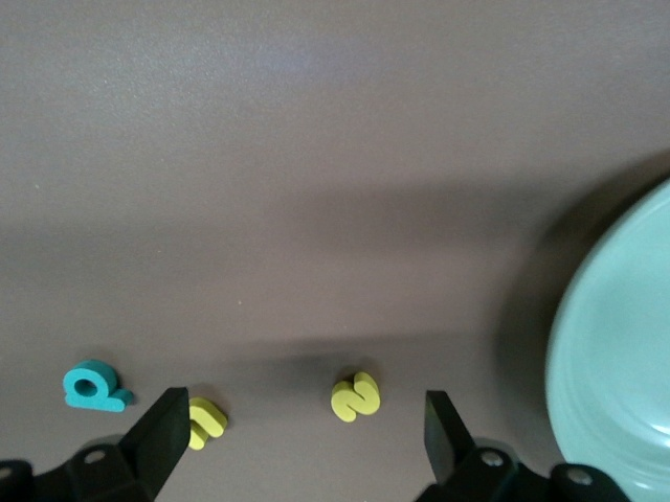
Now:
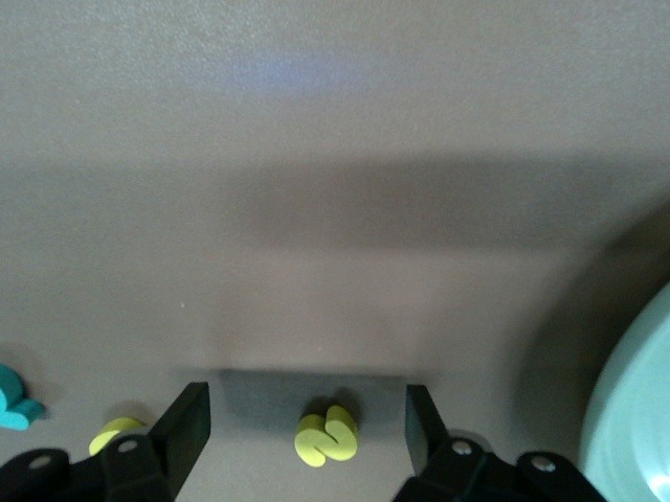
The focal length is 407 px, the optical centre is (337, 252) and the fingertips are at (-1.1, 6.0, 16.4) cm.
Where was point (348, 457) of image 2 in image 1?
[373, 411]
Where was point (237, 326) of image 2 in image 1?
[281, 315]
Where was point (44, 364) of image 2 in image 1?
[133, 359]
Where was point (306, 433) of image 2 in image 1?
[339, 394]
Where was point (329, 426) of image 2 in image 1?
[357, 386]
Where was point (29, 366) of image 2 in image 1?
[122, 362]
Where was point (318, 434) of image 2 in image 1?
[349, 394]
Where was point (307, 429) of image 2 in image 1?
[340, 391]
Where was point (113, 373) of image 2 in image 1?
[187, 362]
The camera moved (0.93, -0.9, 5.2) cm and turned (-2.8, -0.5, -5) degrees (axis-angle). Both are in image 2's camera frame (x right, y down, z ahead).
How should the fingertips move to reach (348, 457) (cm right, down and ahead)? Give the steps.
Same point in image 1: (373, 411)
Lens distortion: small
With the camera's turn undone = (373, 411) rotated by (2.8, 0.5, 5) degrees = (363, 391)
Shift in y = 391 − 457 = -66 px
Pixels from centre = 391 − 252 = 139 px
Depth = (focal length × move down − pixels from centre × move ahead) / shift = (407 × (-0.9) − 139 × 5.2) / (-66) = (-366.3 − 722.8) / (-66) = -1089.1 / (-66) = 16.5 cm
Right of the camera = (x − centre x) × depth / focal length = (348 − 337) × 16.5 / 407 = 0.4 cm
Down from the camera = (y − centre y) × depth / focal length = (457 − 252) × 16.5 / 407 = 8.3 cm
Offset = (right, down, depth) − fingertips = (0.4, 8.3, 16.5) − (-1.1, 6.0, 16.4) = (1.5, 2.3, 0.1) cm
Between the fingers? no
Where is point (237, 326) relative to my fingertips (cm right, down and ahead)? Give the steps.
Same point in image 1: (281, 315)
Lens distortion: small
With the camera's turn undone = (281, 315) rotated by (2.8, 0.5, 5) degrees = (281, 290)
Shift in x = 281 − 237 = 44 px
Pixels from centre = 281 − 337 = -56 px
Depth = (focal length × move right − pixels from centre × move ahead) / shift = (407 × 0.93 − (-56) × 5.2) / 44 = (378.51 − (-291.2)) / 44 = 669.71 / 44 = 15.2 cm
Right of the camera = (x − centre x) × depth / focal length = (237 − 337) × 15.2 / 407 = -3.7 cm
Down from the camera = (y − centre y) × depth / focal length = (326 − 252) × 15.2 / 407 = 2.8 cm
Offset = (right, down, depth) − fingertips = (-3.7, 2.8, 15.2) − (-1.1, 6.0, 16.4) = (-2.6, -3.2, -1.2) cm
Between the fingers? no
